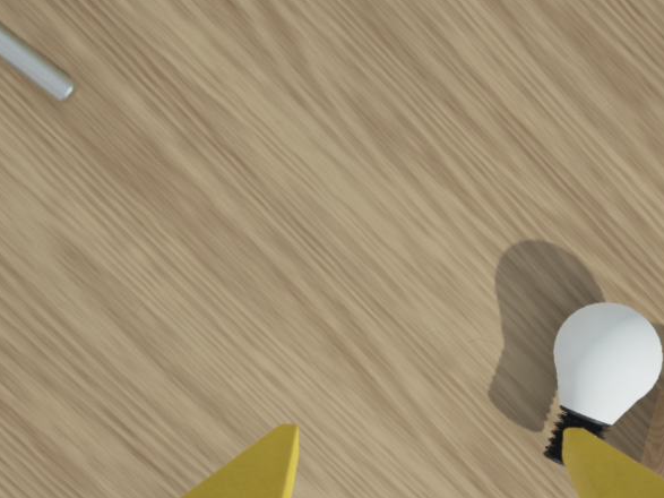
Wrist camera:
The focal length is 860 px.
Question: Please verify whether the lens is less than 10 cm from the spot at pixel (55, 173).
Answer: nope

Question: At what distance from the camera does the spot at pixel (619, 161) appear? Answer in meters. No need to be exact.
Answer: 0.29 m

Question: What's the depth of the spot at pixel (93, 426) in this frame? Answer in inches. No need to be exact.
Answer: 11 in

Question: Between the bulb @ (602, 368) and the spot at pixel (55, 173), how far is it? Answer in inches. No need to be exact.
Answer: 7 in

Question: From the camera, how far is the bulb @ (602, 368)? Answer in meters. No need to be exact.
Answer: 0.26 m

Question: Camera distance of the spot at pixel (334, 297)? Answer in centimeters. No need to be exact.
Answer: 28 cm

